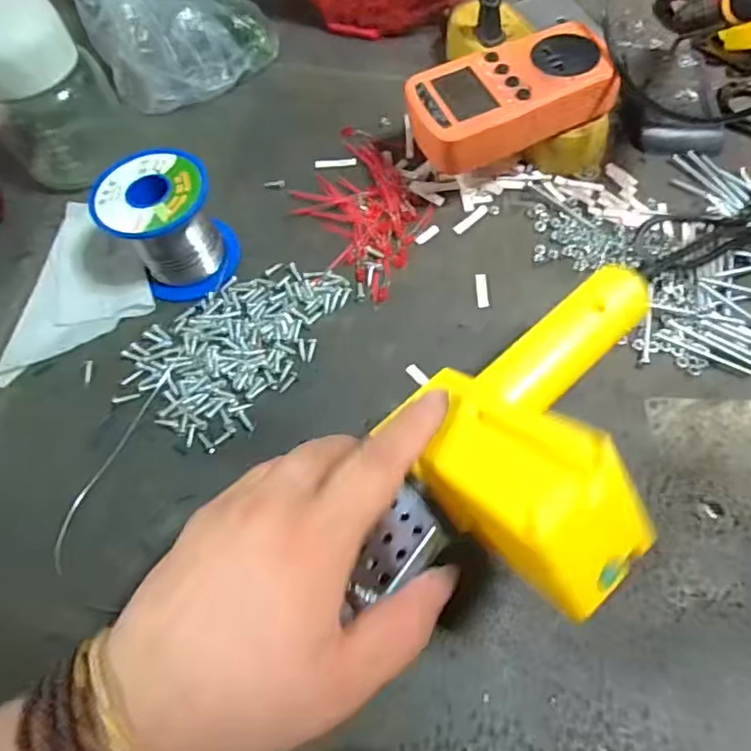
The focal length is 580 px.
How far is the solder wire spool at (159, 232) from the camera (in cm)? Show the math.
Endpoints: (129, 155), (200, 297)
Physical span ≈ 9.5 cm
Apparent span = √((200 - 129)² + (297 - 155)²) = 159 px
Distance from the camera = focal length · physical span / apparent span = 580 · 9.5 / 159 = 34.7 cm
